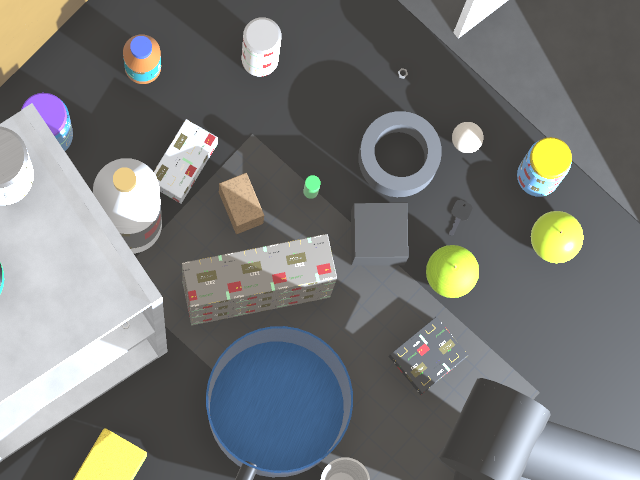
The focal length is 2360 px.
### What's the distance to the jar at [544, 166] from the camera position?
Somewhere near 3.26 meters.

### How far is the box at [184, 160] from the ball at [467, 137]?
Best guess: 0.40 meters.

### Which lies at a shorter distance from the camera: the spot at [378, 410] or the spot at [554, 133]?
That would be the spot at [378, 410].

### Depth check: which is nearer the camera, the spot at [514, 101] or the ball at [467, 137]?
Looks like the ball at [467, 137].

